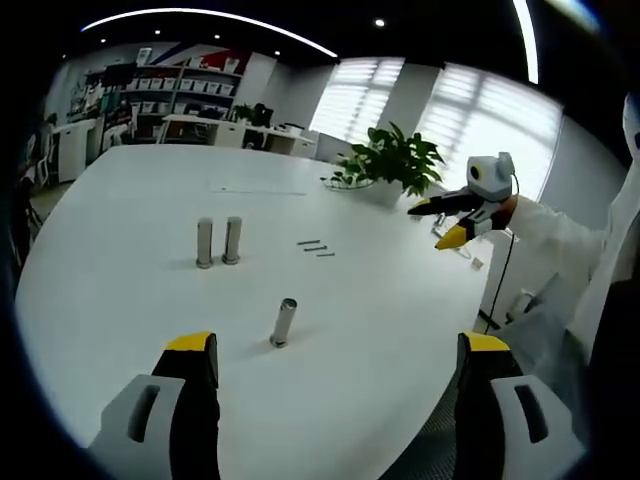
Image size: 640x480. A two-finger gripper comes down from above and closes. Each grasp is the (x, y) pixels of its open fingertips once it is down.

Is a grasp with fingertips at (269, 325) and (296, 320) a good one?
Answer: Yes

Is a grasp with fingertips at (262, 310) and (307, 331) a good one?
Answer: Yes

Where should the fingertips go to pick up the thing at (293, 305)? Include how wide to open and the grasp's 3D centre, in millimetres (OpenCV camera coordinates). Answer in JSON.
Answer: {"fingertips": [[263, 335], [300, 311]], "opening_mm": 51, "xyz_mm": [-47, 74, 186]}

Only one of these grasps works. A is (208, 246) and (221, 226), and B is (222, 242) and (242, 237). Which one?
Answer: B

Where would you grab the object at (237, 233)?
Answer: [[218, 238], [245, 240]]

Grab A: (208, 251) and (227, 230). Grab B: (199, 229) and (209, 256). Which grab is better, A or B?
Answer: B

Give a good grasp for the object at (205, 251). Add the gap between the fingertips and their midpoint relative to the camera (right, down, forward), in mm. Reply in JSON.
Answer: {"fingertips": [[189, 242], [219, 242]], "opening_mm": 41, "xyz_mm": [-163, -2, 233]}

